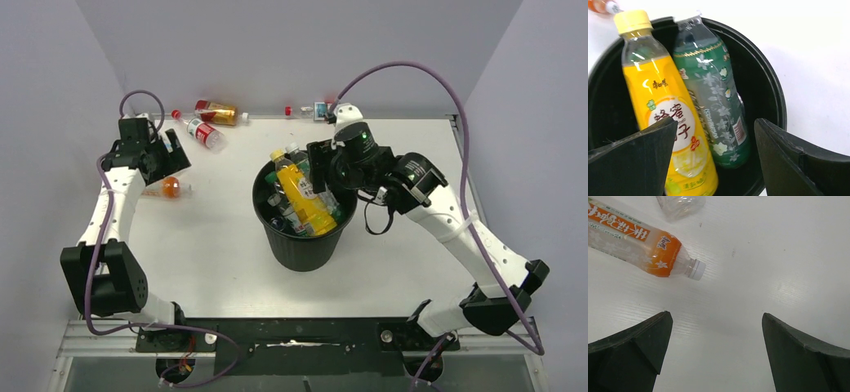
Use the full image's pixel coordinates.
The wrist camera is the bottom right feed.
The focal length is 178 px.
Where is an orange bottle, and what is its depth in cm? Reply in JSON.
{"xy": [627, 241], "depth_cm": 21.6}
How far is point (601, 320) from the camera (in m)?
0.281
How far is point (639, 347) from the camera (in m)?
0.093
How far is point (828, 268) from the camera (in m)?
0.377
